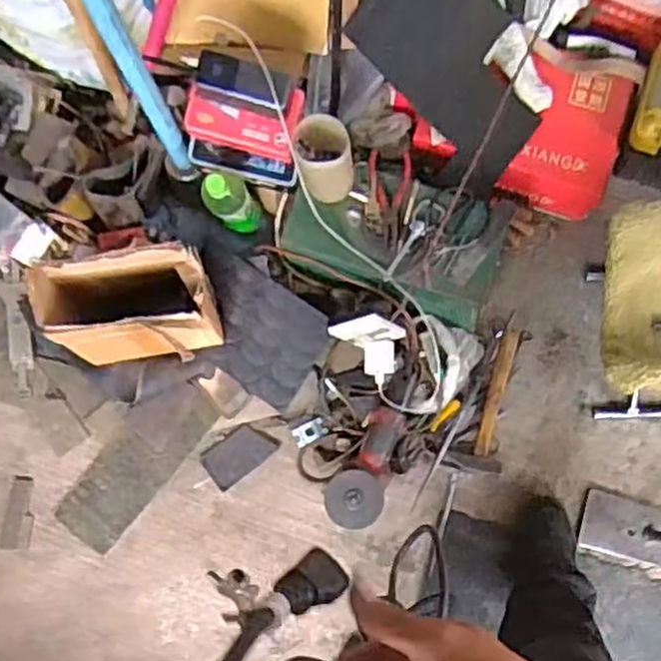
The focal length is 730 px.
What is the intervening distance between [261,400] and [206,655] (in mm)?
408

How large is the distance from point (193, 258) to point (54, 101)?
341mm

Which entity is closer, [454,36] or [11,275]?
[454,36]

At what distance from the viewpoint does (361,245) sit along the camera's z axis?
1.106 m

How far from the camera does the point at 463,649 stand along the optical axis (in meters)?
0.343

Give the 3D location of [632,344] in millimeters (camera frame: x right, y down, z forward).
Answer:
(432, 20, 1007)

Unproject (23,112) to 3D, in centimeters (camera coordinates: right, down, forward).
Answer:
(-41.5, -28.9, 117.4)

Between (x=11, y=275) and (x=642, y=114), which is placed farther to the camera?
(x=11, y=275)

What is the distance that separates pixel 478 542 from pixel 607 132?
677 mm

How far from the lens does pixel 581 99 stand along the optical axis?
45.21 inches

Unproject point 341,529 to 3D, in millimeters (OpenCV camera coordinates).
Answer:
(19, 319, 1144)

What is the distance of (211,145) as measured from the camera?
43.69 inches

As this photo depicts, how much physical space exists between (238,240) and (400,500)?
48.2cm

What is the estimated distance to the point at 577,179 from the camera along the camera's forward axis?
3.834ft

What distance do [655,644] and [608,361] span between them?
50.2cm

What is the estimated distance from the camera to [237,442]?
1192mm

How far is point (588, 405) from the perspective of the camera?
46.57 inches

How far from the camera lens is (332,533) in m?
1.136

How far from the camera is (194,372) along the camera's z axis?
118.8cm

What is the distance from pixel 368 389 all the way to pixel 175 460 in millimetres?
322
